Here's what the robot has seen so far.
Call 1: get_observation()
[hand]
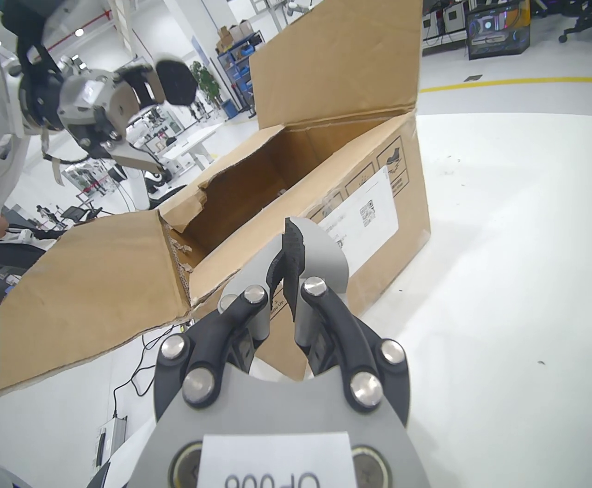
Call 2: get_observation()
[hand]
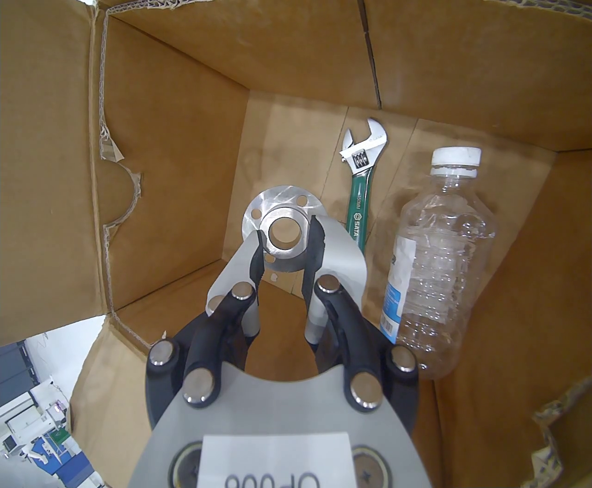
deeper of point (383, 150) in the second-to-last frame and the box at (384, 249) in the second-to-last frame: box at (384, 249) in the second-to-last frame
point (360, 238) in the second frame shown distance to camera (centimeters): 22.4
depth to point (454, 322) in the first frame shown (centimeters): 20.1
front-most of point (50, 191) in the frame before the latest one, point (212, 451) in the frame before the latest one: point (212, 451) in the frame before the latest one
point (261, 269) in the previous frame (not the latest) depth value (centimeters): 10.2
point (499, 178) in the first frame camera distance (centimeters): 27.9
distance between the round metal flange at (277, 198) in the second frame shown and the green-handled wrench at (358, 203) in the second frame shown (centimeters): 11.6
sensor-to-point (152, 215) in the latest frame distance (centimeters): 20.6
